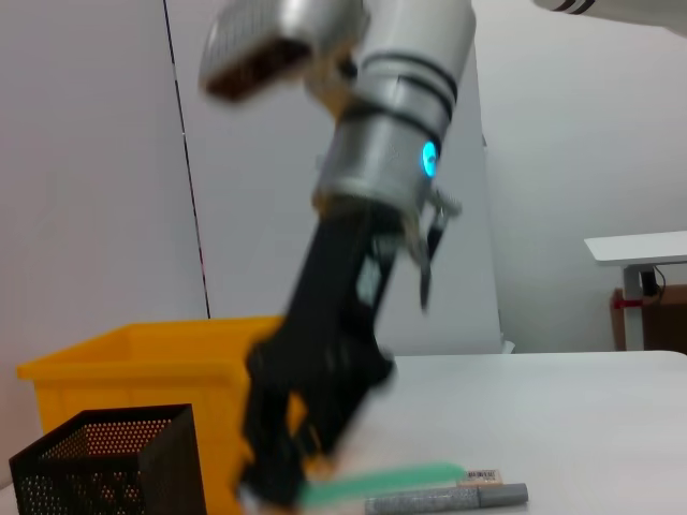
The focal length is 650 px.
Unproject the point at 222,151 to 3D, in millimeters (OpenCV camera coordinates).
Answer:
(-151, -145, 873)

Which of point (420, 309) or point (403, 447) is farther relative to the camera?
point (420, 309)

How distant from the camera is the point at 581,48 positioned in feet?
7.303

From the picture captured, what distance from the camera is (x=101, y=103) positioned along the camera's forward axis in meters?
0.730

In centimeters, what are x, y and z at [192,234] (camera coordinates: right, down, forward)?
(-19.5, -3.5, 88.7)

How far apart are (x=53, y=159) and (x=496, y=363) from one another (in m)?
0.520

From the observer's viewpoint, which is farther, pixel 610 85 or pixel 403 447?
pixel 610 85

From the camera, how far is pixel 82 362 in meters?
0.536

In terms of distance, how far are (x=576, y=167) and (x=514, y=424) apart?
74.96 inches

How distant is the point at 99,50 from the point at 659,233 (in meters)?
1.936

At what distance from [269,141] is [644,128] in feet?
5.866

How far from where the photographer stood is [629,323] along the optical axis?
6.202 feet

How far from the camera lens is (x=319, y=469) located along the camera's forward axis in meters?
0.526

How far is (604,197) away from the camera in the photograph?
228.1cm

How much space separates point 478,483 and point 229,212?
21.04 inches

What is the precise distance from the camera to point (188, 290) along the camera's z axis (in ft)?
2.835

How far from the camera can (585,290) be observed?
2.349 m

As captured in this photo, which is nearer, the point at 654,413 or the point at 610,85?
the point at 654,413

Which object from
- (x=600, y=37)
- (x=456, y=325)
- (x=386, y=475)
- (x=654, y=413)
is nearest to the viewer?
(x=386, y=475)

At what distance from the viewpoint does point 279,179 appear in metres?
0.858

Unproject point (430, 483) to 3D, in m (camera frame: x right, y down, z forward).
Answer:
(0.069, 0.164, 0.483)

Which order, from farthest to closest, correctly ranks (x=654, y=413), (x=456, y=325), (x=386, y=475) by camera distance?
(x=456, y=325)
(x=654, y=413)
(x=386, y=475)

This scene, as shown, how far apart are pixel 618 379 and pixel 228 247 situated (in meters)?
0.506
